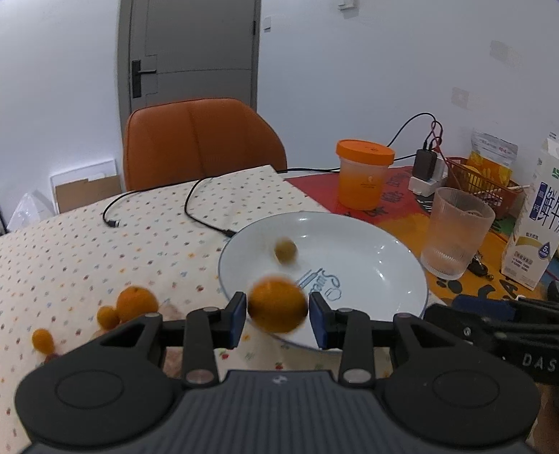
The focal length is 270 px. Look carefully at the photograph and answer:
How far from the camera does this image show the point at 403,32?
2.122ft

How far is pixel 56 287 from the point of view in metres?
0.237

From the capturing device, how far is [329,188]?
1.731ft

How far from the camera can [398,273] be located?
0.880ft

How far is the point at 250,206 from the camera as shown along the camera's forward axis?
43.1 cm

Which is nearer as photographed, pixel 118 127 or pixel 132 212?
pixel 132 212

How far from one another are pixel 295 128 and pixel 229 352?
1.327 metres

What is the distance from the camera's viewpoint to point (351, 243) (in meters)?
0.321

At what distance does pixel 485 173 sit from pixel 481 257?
13.26 inches

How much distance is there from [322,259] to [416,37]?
2.680ft

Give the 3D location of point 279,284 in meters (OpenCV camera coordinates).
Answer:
(0.000, 0.031, 0.140)

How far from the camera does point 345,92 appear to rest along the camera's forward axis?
98.5cm

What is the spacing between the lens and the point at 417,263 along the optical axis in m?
0.256

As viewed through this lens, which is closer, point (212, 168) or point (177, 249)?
point (177, 249)

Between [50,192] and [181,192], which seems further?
[50,192]

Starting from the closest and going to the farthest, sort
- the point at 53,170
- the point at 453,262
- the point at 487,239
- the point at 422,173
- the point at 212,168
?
the point at 453,262 < the point at 487,239 < the point at 422,173 < the point at 212,168 < the point at 53,170

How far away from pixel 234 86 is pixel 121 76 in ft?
2.370

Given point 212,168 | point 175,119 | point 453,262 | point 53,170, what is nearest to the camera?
point 453,262

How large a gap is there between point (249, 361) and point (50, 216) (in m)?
1.656

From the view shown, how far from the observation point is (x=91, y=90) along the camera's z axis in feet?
3.632

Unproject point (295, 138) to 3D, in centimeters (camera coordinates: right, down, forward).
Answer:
(8.5, -47.8, 139.6)

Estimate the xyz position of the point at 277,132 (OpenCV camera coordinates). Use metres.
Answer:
(-0.011, -0.565, 1.530)

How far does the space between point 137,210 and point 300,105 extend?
111.1cm
